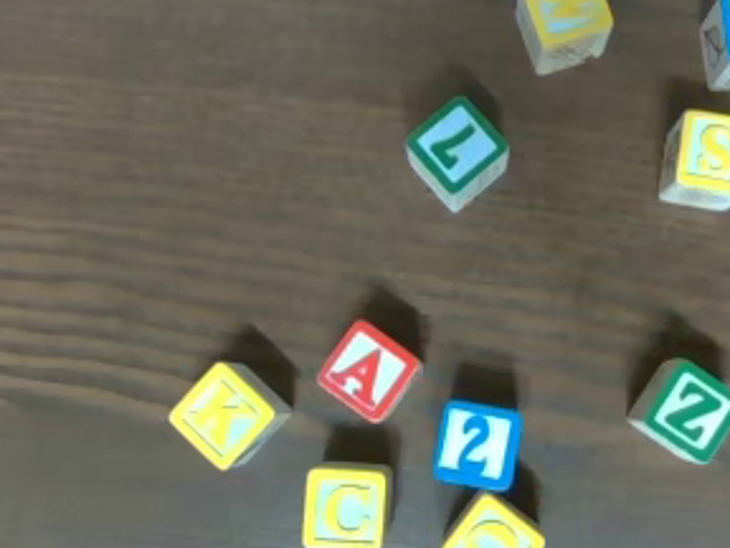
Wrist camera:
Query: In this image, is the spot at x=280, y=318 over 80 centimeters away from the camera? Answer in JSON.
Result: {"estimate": false}
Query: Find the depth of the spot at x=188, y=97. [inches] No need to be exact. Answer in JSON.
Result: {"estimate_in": 15}
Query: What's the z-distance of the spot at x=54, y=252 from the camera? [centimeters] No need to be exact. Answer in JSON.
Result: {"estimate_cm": 37}
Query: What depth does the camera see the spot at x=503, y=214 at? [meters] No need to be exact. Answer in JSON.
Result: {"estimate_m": 0.35}
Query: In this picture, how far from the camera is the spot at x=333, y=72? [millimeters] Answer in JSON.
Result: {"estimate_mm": 364}
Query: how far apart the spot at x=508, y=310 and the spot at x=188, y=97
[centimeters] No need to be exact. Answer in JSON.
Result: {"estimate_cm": 16}
